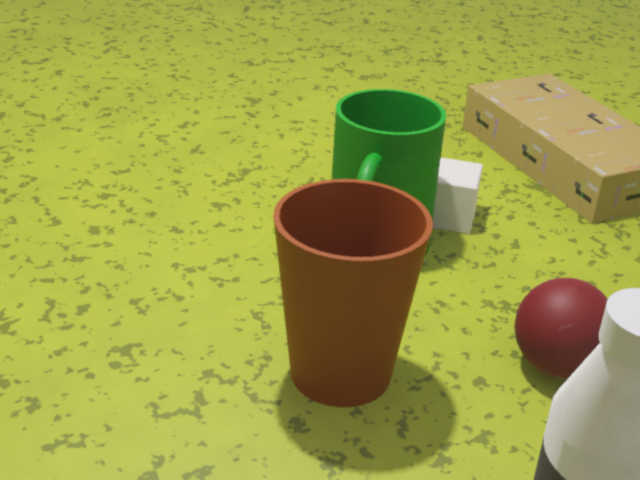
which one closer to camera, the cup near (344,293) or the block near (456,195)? the cup
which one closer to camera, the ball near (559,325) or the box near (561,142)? the ball
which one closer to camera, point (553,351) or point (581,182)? point (553,351)
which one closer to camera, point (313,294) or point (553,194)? point (313,294)
